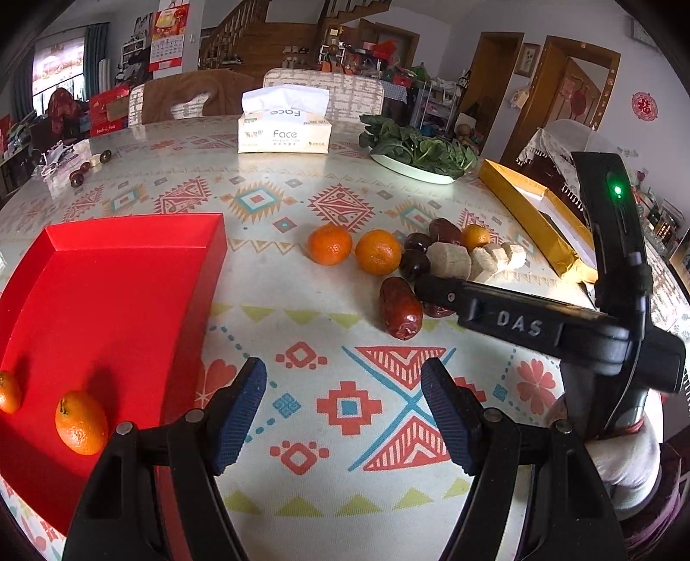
Please tell me the depth of the red tray @ 129,276 as seen from the camera. -> 162mm
How far does the spot at 308,272 lie from the point of view of this shot? -> 204mm
How far does the lid @ 533,220 lie from the point of view of this shot? -> 331mm
I wonder if the spot at 146,351 is further away from the camera than the spot at 347,184. -> no
Let me know whether the spot at 418,348 is farther from the camera than 230mm. -> no
Between the spot at 418,348 and the lid @ 533,220, how far is it? -> 329mm
How far from the spot at 472,268 is the red tray @ 129,276? -> 297mm
